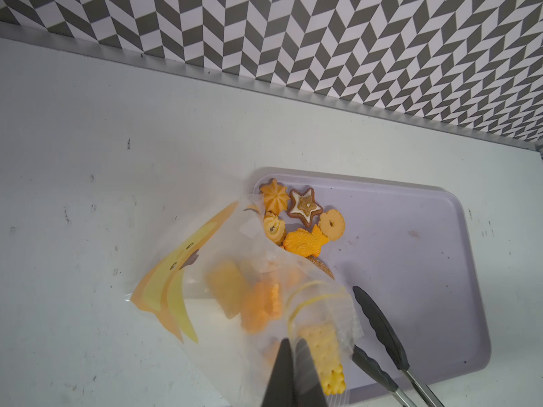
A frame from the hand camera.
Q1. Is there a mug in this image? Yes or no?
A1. no

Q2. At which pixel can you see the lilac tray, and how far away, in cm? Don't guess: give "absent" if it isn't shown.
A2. <414, 264>, 35.4 centimeters

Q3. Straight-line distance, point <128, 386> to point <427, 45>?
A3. 53.4 centimeters

